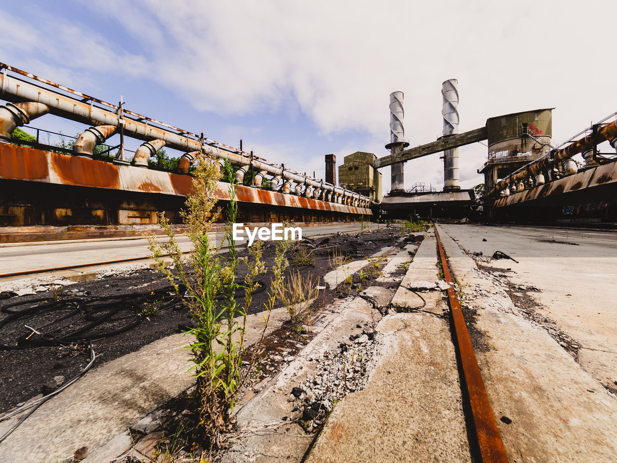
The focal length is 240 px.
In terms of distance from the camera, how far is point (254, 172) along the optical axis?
12.2 meters

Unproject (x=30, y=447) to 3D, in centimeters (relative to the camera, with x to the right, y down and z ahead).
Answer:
(-104, 81, 88)

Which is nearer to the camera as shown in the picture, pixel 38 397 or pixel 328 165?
pixel 38 397

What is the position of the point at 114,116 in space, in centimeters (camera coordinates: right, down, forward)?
(-603, -357, 732)

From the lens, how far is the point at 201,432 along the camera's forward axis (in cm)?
95

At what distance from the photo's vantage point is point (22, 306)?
2.28 metres

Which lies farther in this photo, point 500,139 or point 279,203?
point 500,139

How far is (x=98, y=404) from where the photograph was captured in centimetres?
111

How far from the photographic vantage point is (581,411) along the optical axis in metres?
0.93

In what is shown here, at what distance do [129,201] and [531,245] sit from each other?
436 inches

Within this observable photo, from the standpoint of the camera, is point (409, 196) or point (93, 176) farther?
point (409, 196)

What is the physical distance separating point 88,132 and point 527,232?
650 inches

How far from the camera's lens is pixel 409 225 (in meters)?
11.5

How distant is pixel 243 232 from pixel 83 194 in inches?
185

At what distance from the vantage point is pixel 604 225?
10.1m

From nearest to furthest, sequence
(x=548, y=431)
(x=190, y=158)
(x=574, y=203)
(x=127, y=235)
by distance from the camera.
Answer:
(x=548, y=431)
(x=127, y=235)
(x=190, y=158)
(x=574, y=203)

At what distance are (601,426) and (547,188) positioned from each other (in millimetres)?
15165

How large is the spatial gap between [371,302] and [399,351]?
1.04 meters

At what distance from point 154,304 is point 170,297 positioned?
0.32m

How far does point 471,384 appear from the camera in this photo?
101cm

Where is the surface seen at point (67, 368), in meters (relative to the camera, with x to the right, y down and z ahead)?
(-1.47, 0.84, 1.44)

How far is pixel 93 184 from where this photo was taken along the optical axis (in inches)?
232

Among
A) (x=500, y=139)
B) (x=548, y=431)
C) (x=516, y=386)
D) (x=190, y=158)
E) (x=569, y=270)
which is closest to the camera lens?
(x=548, y=431)
